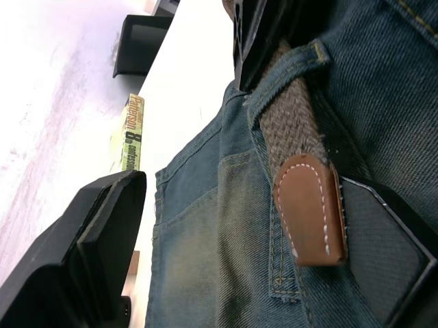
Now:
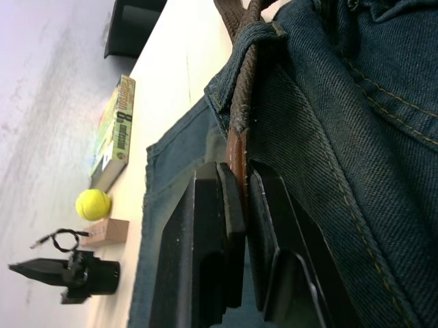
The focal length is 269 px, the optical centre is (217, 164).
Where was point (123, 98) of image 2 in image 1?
[132, 117]
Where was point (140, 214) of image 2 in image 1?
[151, 248]
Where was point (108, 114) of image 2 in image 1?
[117, 134]
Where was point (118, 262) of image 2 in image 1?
[128, 298]
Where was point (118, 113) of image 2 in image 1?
[127, 133]
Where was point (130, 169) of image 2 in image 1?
hidden
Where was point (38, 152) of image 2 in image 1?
[47, 177]
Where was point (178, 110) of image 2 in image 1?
[188, 131]
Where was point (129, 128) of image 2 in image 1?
[138, 148]
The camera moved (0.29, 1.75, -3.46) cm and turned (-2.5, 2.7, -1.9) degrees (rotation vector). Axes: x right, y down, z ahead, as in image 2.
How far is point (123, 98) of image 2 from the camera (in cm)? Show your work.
Same point in image 1: (132, 117)
Lens distortion: small
Without the rotation = (132, 117) rotated by (2.5, -2.7, 1.9) degrees = (119, 101)
Shift in x = 119 - 123 = -4 px, too small to triangulate
Depth by eye ≈ 61.2 cm
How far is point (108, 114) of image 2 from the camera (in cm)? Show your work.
Same point in image 1: (117, 134)
Lens distortion: small
Without the rotation = (117, 134) rotated by (2.5, -2.7, 1.9) degrees = (103, 118)
Shift in x = 103 - 108 = -5 px, too small to triangulate
Depth by eye ≈ 65.9 cm
